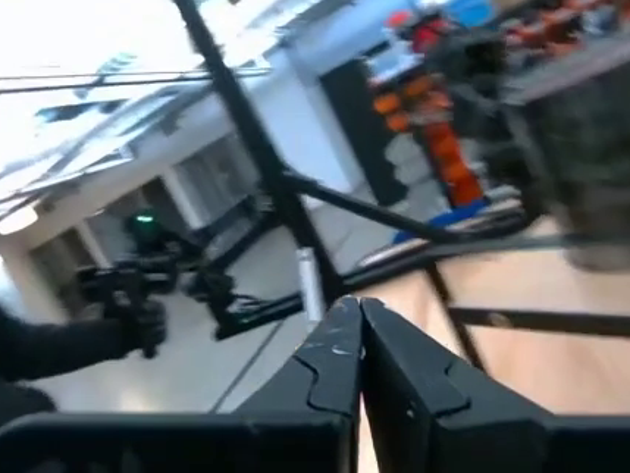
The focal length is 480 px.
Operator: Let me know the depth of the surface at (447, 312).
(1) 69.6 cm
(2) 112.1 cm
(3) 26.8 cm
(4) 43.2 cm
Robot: 3
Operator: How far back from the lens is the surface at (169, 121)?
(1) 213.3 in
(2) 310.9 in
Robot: 1
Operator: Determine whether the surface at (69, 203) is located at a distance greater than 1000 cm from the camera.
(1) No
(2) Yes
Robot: 1
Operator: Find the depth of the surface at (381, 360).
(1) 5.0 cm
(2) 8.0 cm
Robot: 2
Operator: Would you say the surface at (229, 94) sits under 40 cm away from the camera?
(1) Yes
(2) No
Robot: 2
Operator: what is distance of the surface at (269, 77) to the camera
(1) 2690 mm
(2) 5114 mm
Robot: 2
